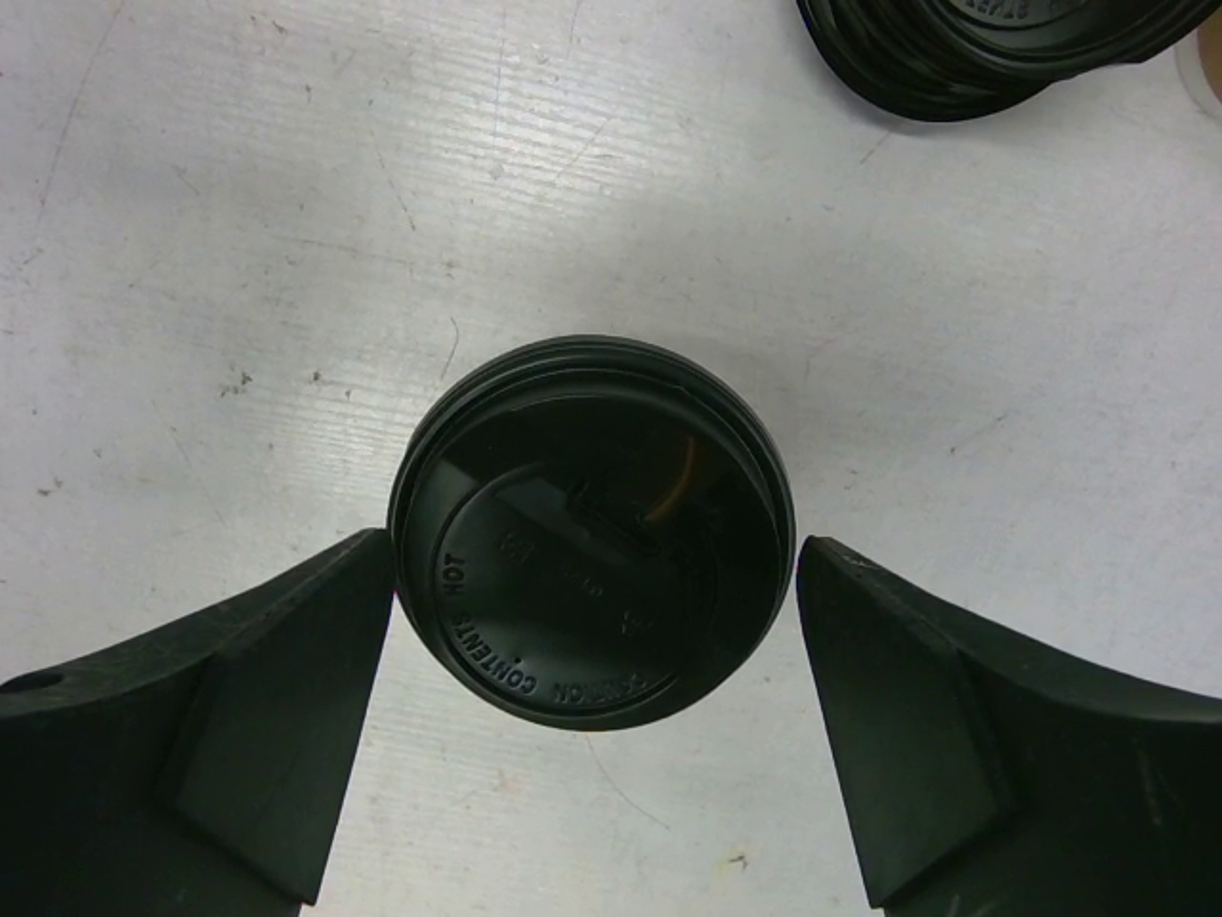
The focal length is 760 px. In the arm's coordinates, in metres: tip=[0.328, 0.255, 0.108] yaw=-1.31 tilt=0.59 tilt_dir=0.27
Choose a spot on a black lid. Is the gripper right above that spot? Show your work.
Black lid: pixel (592, 505)
Where the gripper would land: (592, 550)
Error right in the picture ≈ 0.000 m
Error up in the picture ≈ 0.011 m
Picture right, in the arm's axes = (cos(yaw), sin(yaw)) = (cos(-1.31), sin(-1.31)) = (0.258, -0.966)
Picture up, in the arm's axes = (-sin(yaw), cos(yaw)) = (0.966, 0.258)
Move = error right × picture right + error up × picture up = 0.000 × (0.258, -0.966) + 0.011 × (0.966, 0.258) = (0.011, 0.003) m
Goal = tip + move = (0.328, 0.255) + (0.011, 0.003) = (0.339, 0.258) m
Length of the move = √(0.011² + 0.003²) = 0.011 m
Lined up (within 0.02 m)? 0.011 < 0.02, so yes
